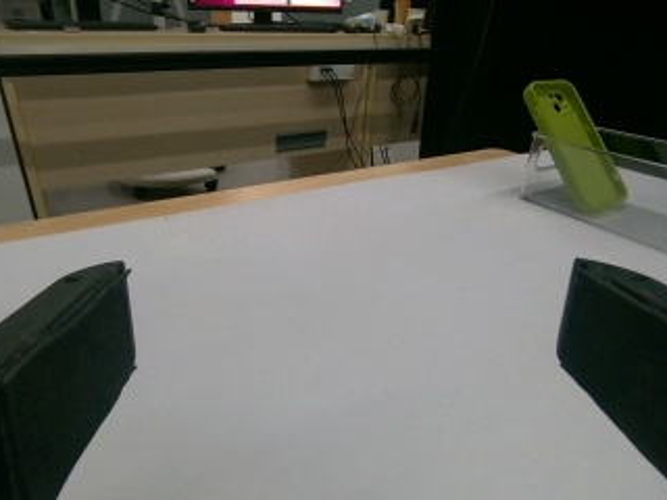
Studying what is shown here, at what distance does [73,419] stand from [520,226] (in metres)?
0.449

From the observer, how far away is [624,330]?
8.2 centimetres

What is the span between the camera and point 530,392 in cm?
25.1

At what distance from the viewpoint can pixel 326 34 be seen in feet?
4.953

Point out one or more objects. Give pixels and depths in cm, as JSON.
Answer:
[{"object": "case", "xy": [576, 146], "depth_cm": 46.0}]

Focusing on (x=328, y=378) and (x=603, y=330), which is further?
(x=328, y=378)

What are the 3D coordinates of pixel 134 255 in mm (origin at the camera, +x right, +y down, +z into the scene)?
(-163, 4, 357)

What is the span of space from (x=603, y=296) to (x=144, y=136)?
1471mm

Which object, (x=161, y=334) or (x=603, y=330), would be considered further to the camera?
(x=161, y=334)

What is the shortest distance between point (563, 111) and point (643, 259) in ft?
0.673

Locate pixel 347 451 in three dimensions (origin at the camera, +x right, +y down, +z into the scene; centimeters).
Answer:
(0.6, 9.2, 20.8)

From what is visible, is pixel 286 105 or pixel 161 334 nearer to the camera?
pixel 161 334

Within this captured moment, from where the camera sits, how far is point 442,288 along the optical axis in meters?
0.341

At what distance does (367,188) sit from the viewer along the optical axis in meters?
0.529

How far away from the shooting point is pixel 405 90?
1774 mm

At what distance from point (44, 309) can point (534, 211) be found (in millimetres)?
497

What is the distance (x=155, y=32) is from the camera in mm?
1332

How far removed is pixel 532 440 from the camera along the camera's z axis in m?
0.222
